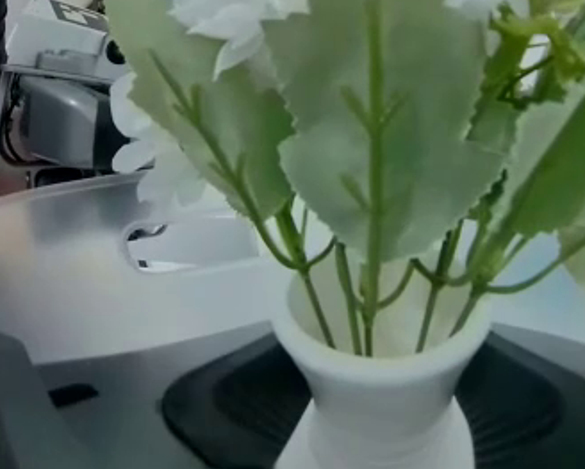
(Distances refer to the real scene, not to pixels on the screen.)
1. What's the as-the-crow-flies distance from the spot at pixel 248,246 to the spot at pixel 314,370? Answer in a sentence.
In the real scene, the spot at pixel 248,246 and the spot at pixel 314,370 are separated by 499mm, point to point.
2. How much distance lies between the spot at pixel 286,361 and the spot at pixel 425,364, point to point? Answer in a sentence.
The vector from the spot at pixel 286,361 to the spot at pixel 425,364 has a length of 46mm.
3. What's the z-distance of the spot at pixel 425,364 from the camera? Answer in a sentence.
From the viewpoint of this photo, the spot at pixel 425,364 is 66mm away.
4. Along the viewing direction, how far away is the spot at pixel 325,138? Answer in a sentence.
The camera sees the spot at pixel 325,138 at a depth of 55mm.
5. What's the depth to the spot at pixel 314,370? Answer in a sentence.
Looking through the camera, the spot at pixel 314,370 is about 78mm away.
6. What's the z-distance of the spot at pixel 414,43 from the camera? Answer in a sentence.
Seen from the camera, the spot at pixel 414,43 lies at a depth of 37mm.
